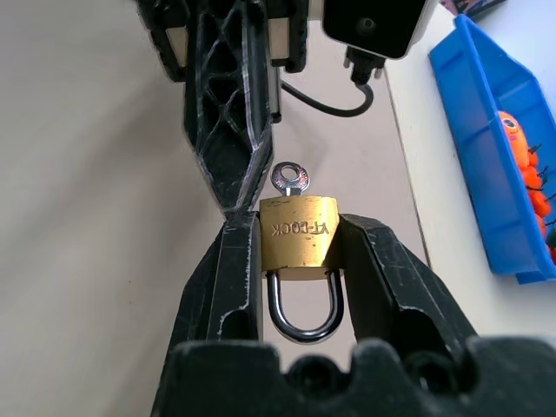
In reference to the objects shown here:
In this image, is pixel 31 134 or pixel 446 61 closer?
pixel 31 134

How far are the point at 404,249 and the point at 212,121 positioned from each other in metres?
0.067

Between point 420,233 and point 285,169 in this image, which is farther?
point 420,233

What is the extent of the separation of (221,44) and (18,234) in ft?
0.399

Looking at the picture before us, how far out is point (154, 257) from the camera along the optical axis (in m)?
0.179

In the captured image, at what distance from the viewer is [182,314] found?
2.55 inches

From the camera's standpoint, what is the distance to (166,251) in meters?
0.184

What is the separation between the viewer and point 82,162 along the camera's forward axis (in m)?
0.176

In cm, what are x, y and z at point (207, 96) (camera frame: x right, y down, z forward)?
(-2.1, -3.2, 10.5)

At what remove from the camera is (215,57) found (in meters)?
0.109

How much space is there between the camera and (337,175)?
0.286 m

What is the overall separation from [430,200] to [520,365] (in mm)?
325

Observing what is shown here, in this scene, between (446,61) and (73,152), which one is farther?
(446,61)

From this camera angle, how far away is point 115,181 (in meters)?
0.182

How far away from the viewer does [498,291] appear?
0.359 meters

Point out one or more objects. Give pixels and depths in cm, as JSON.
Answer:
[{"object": "brass padlock", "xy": [297, 229], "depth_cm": 10.0}, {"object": "key", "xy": [288, 178], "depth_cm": 11.8}]

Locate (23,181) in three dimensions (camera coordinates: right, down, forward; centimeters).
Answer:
(-11.8, -1.0, 15.8)

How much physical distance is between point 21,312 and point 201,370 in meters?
0.127
